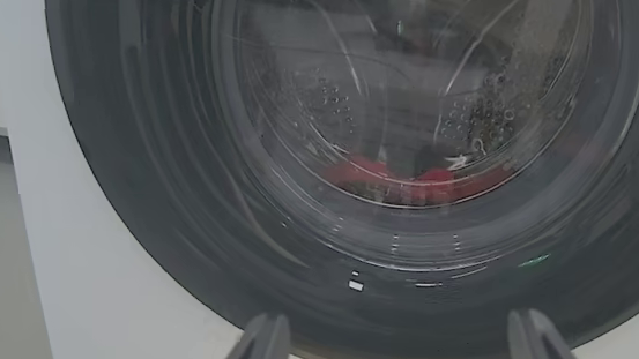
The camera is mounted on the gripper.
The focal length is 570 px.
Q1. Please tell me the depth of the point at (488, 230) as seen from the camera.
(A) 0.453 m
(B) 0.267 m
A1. (A) 0.453 m

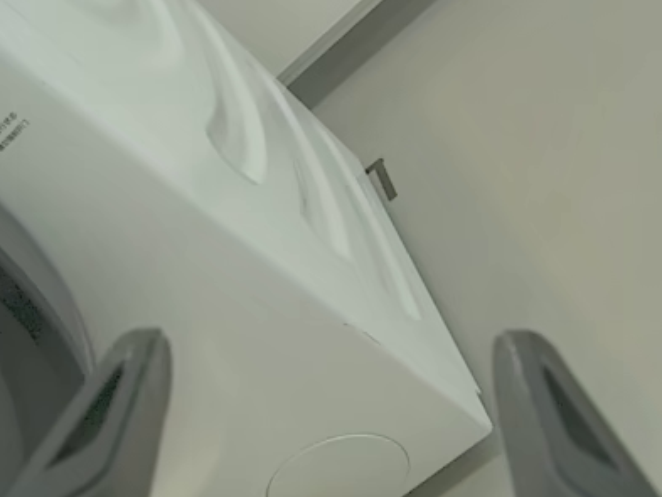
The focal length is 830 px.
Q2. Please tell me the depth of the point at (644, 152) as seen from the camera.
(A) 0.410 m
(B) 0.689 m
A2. (B) 0.689 m

